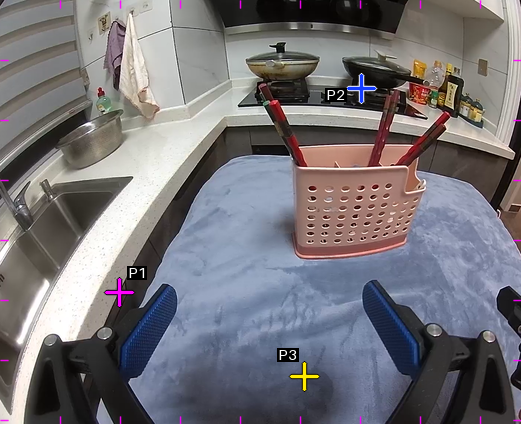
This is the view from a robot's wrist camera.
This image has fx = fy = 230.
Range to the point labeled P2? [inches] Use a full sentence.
From the lens, the point labeled P2 is about 34.5 inches away.

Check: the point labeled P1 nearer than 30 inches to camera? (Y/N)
Y.

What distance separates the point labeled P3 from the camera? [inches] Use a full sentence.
In camera coordinates, the point labeled P3 has a depth of 7.6 inches.

